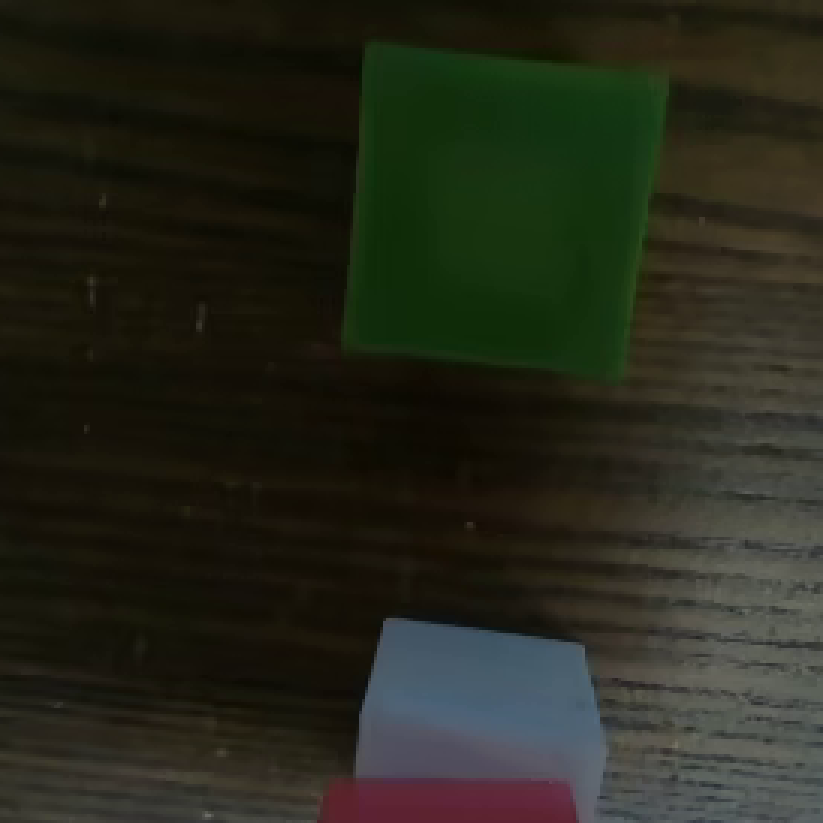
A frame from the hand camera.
<question>How about the smaller green cube, does it exceed 10 mm across?</question>
<answer>yes</answer>
<question>Camera distance of the smaller green cube? A rough figure will do.</question>
<answer>83 mm</answer>
